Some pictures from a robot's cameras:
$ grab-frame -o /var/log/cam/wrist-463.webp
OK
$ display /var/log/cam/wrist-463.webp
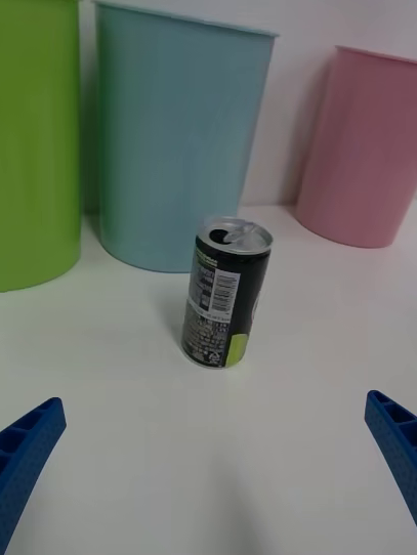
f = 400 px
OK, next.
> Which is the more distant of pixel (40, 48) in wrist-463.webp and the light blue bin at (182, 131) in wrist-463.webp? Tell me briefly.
It would be the light blue bin at (182, 131) in wrist-463.webp.
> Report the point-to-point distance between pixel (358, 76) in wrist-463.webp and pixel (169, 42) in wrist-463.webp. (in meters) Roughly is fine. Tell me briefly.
Looks like 0.26 m.
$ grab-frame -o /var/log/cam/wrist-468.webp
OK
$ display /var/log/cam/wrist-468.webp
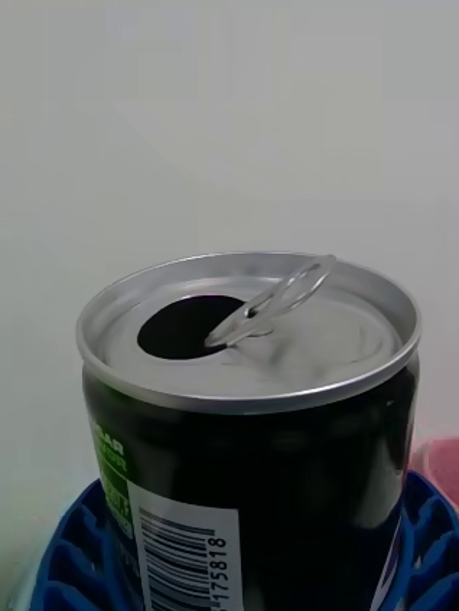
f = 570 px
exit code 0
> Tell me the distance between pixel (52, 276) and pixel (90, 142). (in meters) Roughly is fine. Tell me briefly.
About 0.07 m apart.
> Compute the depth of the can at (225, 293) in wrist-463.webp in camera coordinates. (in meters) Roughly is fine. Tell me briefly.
It's roughly 0.27 m from the lens.
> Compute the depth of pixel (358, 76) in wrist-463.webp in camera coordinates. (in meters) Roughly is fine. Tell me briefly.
It's roughly 0.46 m from the lens.
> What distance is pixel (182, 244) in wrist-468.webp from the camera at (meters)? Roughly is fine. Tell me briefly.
The depth is 0.31 m.
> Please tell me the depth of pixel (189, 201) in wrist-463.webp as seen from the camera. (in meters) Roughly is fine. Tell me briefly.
Pixel (189, 201) in wrist-463.webp sits about 0.38 m away.
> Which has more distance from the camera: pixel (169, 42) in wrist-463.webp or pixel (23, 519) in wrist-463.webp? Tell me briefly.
My answer is pixel (169, 42) in wrist-463.webp.
